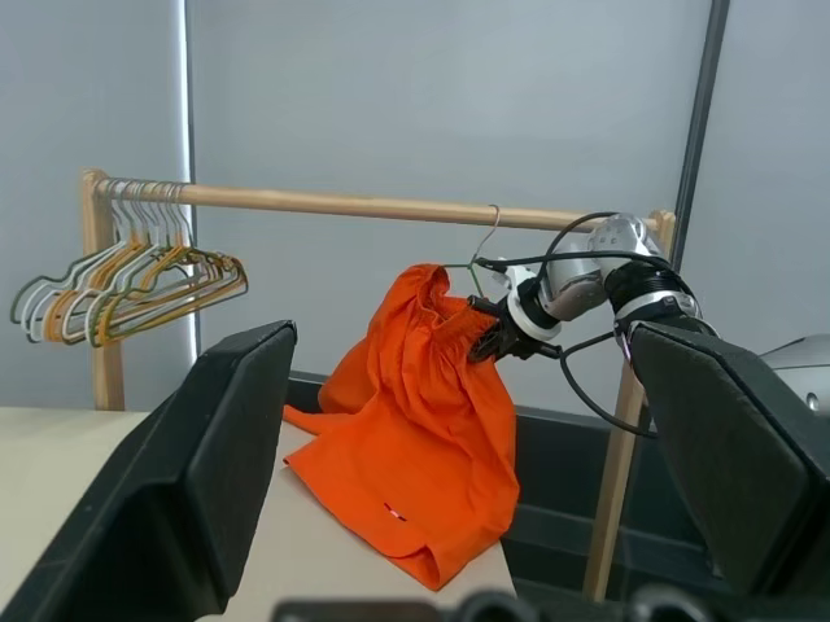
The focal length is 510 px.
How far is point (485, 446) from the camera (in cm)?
60.1
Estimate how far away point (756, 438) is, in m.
0.07
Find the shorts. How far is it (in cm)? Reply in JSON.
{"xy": [428, 426], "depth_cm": 62.3}
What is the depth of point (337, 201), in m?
0.73
